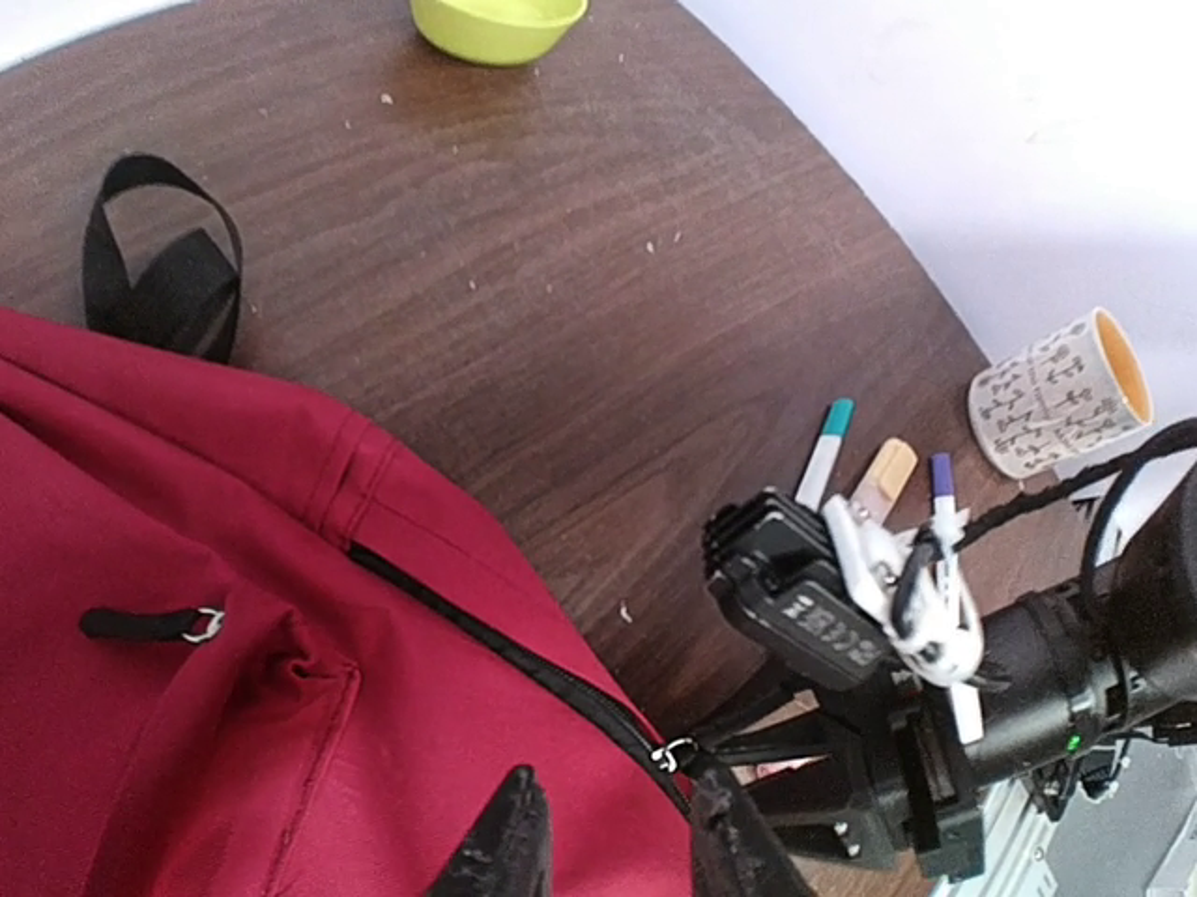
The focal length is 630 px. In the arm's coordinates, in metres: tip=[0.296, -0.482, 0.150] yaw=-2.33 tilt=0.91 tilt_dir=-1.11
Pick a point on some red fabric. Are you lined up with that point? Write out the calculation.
Red fabric: pixel (318, 752)
Where the gripper would land if lowered vertically: (464, 751)
Gap right in the image: about -0.051 m
Gap up in the image: about -0.003 m
Image right, in the arm's axes = (cos(yaw), sin(yaw)) = (cos(-2.33), sin(-2.33)) = (-0.688, -0.725)
Image up, in the arm's axes = (-sin(yaw), cos(yaw)) = (0.725, -0.688)
Move = gap right * image right + gap up * image up = -0.051 * (-0.688, -0.725) + (-0.003) * (0.725, -0.688) = (0.033, 0.039) m
New position = tip + move = (0.296, -0.482) + (0.033, 0.039) = (0.329, -0.443) m
Length of the move = sqrt(0.033^2 + 0.039^2) = 0.051 m
Lined up (within 0.02 m)? 0.051 >= 0.02, so no
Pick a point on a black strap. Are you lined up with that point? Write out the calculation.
Black strap: pixel (184, 303)
Where the gripper would land if lowered vertically: (464, 751)
Gap right in the image: about -0.123 m
Gap up in the image: about 0.130 m
Image right, in the arm's axes = (cos(yaw), sin(yaw)) = (cos(-2.33), sin(-2.33)) = (-0.688, -0.725)
Image up, in the arm's axes = (-sin(yaw), cos(yaw)) = (0.725, -0.688)
Move = gap right * image right + gap up * image up = -0.123 * (-0.688, -0.725) + 0.130 * (0.725, -0.688) = (0.179, 0.000) m
New position = tip + move = (0.296, -0.482) + (0.179, 0.000) = (0.475, -0.482) m
Length of the move = sqrt(0.179^2 + 0.000^2) = 0.179 m
Lined up (within 0.02 m)? 0.179 >= 0.02, so no
